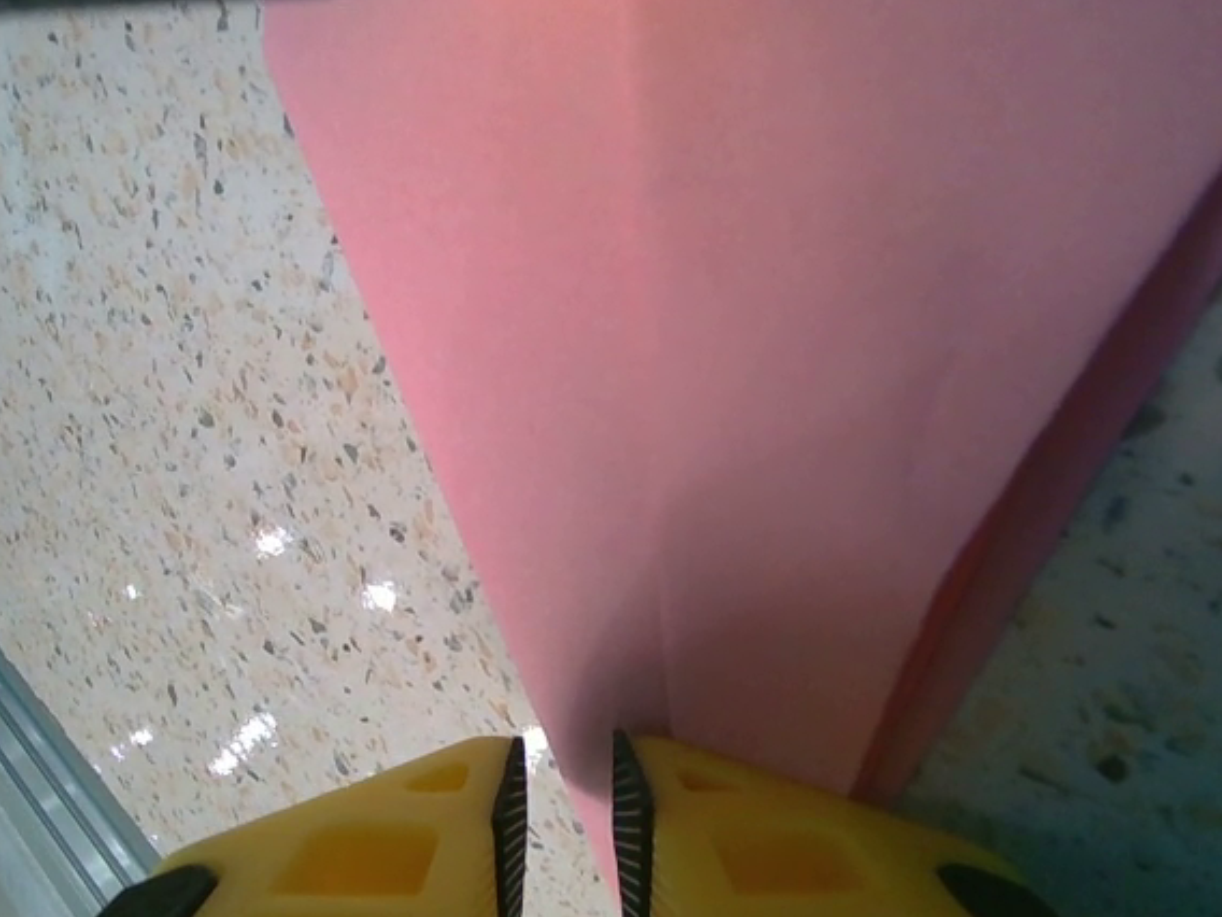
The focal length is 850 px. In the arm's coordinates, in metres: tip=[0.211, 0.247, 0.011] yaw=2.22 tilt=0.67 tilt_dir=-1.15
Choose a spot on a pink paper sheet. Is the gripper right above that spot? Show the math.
Pink paper sheet: pixel (745, 242)
Where the gripper would land: (603, 751)
Offset right in the image ≈ 0.015 m
Offset up in the image ≈ 0.058 m
Image right, in the arm's axes = (cos(yaw), sin(yaw)) = (cos(2.22), sin(2.22)) = (-0.605, 0.797)
Image up, in the arm's axes = (-sin(yaw), cos(yaw)) = (-0.797, -0.605)
Move = offset right · image right + offset up · image up = 0.015 · (-0.605, 0.797) + 0.058 · (-0.797, -0.605) = (-0.055, -0.023) m
Target = tip + move = (0.211, 0.247) + (-0.055, -0.023) = (0.156, 0.224) m
Length of the move = √((-0.055)² + (-0.023)²) = 0.060 m
Lined up (within 0.02 m)? 0.060 ≥ 0.02, so no
